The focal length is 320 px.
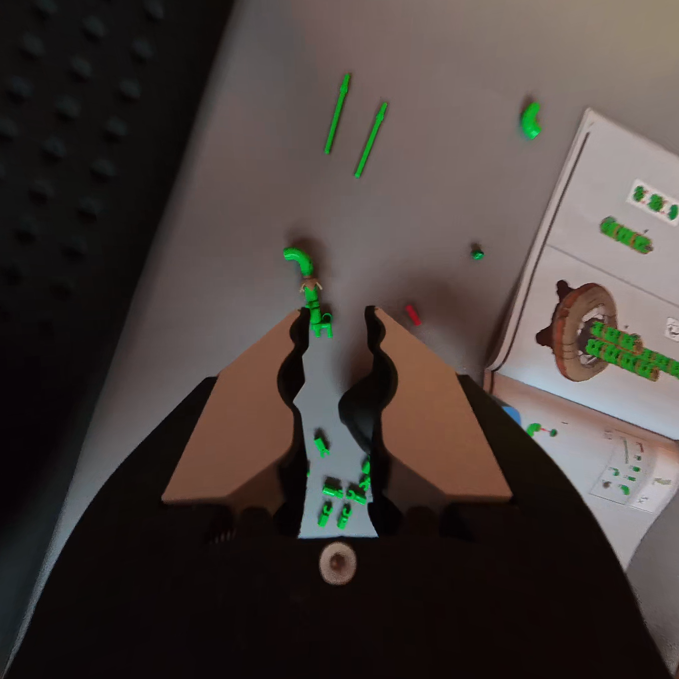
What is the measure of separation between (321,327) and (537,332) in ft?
0.496

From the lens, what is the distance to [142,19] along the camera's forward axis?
166 millimetres

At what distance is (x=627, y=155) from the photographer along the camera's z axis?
0.229 metres

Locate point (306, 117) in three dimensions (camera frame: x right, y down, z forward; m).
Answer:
(-0.020, -0.138, 0.200)

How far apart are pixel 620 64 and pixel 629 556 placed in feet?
1.217

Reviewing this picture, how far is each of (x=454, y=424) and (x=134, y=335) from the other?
0.196m

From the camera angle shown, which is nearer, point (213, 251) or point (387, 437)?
point (387, 437)

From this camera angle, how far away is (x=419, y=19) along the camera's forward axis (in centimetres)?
20.4

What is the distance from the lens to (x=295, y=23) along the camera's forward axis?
0.640 feet

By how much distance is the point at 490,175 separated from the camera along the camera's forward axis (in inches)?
8.60

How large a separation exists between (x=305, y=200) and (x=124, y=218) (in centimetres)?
10.1

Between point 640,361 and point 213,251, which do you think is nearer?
point 213,251

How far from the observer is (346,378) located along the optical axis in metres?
0.217

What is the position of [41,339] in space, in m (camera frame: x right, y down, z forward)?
(-0.158, 0.000, 0.172)

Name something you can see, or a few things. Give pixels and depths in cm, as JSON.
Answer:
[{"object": "small red pin", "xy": [413, 315], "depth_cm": 21.5}, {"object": "partly built green bamboo stem", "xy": [308, 287], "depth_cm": 19.8}]

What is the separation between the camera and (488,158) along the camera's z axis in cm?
21.7

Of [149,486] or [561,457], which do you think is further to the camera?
[561,457]

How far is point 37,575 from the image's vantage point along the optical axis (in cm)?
19.8
